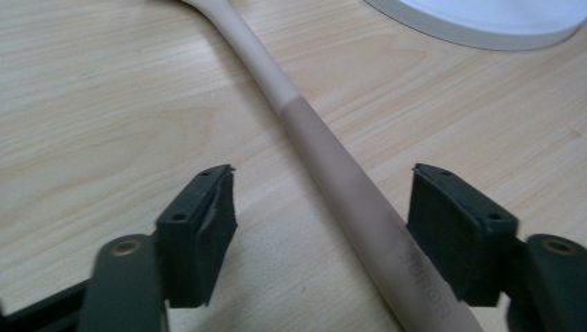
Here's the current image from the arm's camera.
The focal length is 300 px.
How far does the camera sit from the spoon at 332,172? In metres, please. Roughly is fine. Tell me briefly.
Roughly 0.11 meters from the viewpoint.
What depth does the camera see the point at 126,264 at? In metres, please. Roughly is fine. Tell me briefly.
Looks like 0.06 meters.
Does the point at 219,122 lie farther from the camera than the point at 222,238?
yes
Which one's further back, the point at 191,91 or the point at 190,20? Answer in a sentence.
My answer is the point at 190,20.
